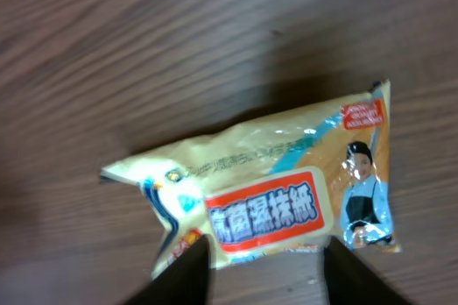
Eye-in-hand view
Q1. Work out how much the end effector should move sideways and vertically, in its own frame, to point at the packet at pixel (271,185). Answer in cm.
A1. right by 0.3 centimetres, down by 2.2 centimetres

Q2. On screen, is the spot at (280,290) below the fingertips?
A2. yes

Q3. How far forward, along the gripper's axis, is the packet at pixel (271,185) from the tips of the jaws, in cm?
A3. 7.4 centimetres

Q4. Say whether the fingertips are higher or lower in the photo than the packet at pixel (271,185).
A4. lower

